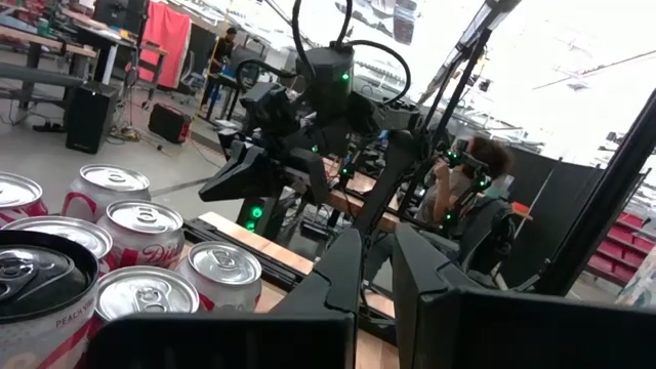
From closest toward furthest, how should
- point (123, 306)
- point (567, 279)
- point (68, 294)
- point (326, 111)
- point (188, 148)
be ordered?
point (68, 294) → point (123, 306) → point (326, 111) → point (567, 279) → point (188, 148)

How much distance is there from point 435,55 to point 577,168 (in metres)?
2.53

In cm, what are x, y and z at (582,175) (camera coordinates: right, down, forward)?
(254.2, -11.4, 330.1)

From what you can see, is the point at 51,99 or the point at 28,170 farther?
the point at 51,99

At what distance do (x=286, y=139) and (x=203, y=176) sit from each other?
3.60m

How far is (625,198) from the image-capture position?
57.7 cm

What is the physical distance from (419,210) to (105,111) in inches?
116.30

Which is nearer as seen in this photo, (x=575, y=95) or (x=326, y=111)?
(x=326, y=111)

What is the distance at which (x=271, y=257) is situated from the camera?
805 millimetres

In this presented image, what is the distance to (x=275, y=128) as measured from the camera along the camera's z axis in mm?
372

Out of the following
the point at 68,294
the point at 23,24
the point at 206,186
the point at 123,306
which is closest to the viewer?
the point at 68,294

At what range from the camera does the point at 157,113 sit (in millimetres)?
4337

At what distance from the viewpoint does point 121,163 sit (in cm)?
316.4

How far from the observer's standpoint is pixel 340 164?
1.89m

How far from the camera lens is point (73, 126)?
3013 millimetres

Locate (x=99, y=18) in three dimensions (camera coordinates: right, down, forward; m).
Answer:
(-2.575, -1.883, 3.670)

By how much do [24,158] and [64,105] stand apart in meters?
1.04

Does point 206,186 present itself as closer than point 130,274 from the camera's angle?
No

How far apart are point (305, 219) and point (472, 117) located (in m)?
3.67

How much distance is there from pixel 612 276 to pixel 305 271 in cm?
743.5

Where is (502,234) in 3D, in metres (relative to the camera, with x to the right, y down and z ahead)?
(1.119, 0.305, 2.137)

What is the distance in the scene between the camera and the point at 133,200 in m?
0.27

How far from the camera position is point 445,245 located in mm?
1860
